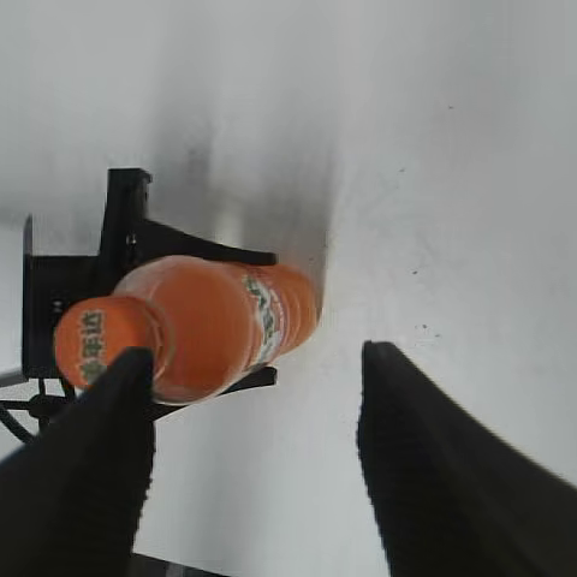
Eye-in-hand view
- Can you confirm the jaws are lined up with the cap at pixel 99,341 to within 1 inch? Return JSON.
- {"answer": false}
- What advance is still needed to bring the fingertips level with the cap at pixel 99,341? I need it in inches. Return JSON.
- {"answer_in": 2.1}
